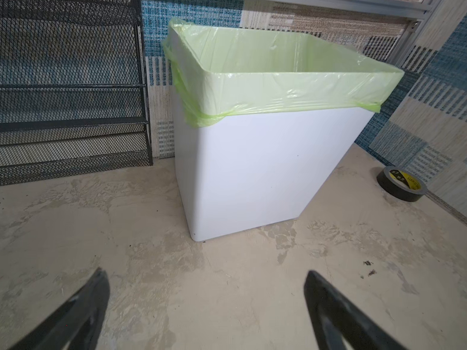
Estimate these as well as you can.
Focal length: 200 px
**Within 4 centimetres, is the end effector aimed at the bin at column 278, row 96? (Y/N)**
N.

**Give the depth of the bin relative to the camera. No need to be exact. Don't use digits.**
Twenty-two centimetres.

